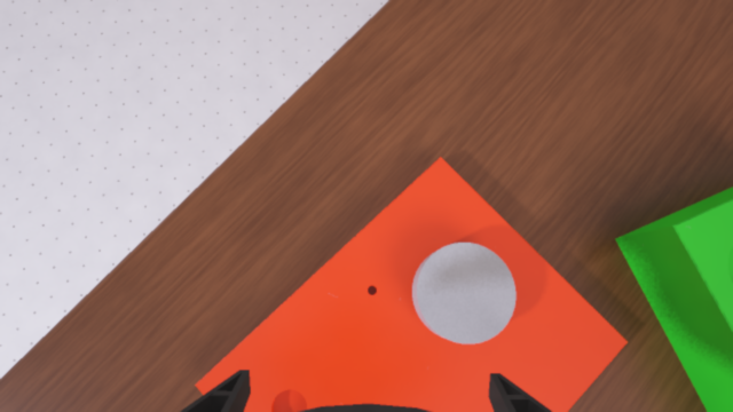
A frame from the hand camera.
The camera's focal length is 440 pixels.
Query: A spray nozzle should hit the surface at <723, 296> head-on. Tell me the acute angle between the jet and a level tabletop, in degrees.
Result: 89 deg
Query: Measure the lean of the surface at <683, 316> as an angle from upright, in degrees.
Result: 0 deg
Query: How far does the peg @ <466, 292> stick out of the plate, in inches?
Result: 0.5in
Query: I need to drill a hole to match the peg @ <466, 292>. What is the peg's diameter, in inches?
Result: 1.7in
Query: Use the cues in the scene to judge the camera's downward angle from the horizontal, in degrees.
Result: 78 deg
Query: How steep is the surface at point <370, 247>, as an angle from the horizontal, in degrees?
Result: 0 deg
